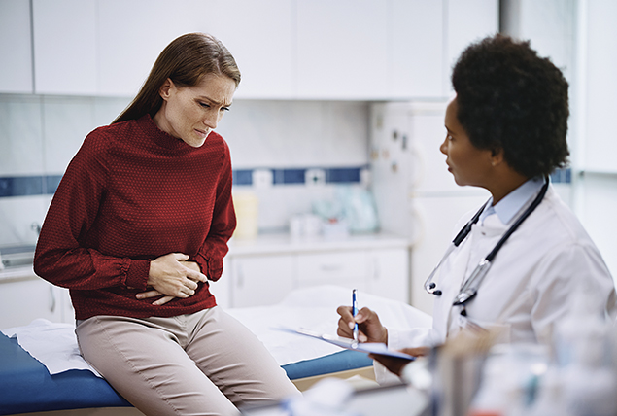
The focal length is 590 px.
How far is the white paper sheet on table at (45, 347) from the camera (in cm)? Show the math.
Edges: (2, 330), (100, 376)
Actual size ≈ 36.0 cm
Apparent size = √((100 - 2)² + (376 - 330)²) = 108 px
Depth = focal length · actual size / apparent size = 590 · 36.0 / 108 = 196.7 cm
